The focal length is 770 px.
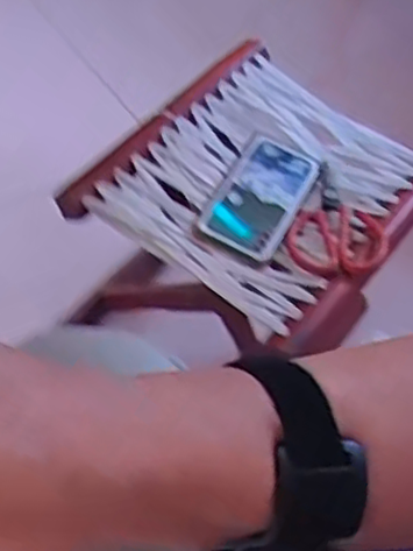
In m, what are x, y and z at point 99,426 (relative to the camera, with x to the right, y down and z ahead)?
(-0.031, 0.043, 0.222)

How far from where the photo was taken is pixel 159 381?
247mm

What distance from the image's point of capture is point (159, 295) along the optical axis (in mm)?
894

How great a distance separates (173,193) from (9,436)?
568mm

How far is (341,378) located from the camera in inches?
11.06

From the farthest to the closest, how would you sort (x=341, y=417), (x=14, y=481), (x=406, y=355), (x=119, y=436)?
(x=406, y=355), (x=341, y=417), (x=119, y=436), (x=14, y=481)

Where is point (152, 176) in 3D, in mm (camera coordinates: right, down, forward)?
(-52, -97, 749)

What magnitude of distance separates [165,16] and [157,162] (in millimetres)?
900

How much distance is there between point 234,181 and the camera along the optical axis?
0.763 meters

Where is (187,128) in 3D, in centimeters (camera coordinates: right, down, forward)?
(-1.9, -15.2, 78.9)

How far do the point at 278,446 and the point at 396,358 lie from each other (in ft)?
0.227

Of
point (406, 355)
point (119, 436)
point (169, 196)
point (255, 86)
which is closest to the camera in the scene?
point (119, 436)

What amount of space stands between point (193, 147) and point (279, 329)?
0.232m

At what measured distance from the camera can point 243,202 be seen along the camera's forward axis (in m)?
0.742

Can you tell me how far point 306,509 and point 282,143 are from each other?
0.598m

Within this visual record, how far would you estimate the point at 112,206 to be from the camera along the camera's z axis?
70.9cm

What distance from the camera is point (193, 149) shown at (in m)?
0.784

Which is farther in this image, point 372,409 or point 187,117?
point 187,117

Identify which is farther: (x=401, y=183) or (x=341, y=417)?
(x=401, y=183)

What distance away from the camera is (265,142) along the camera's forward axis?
0.809m

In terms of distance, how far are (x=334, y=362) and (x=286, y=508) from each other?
5.8cm

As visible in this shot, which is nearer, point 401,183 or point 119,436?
point 119,436

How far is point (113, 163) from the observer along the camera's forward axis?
0.738 meters
